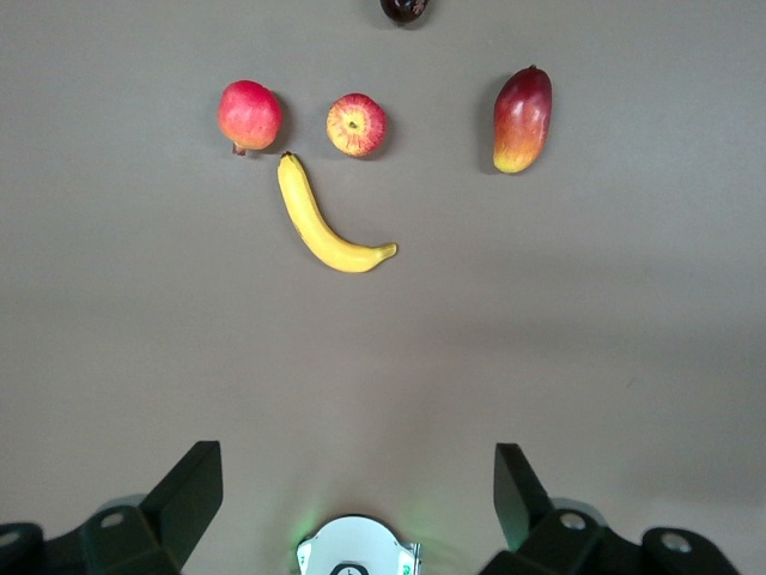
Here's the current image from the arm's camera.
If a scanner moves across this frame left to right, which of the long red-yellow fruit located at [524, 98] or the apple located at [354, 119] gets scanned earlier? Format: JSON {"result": "the apple"}
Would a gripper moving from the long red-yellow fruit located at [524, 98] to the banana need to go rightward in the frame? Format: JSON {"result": "no"}
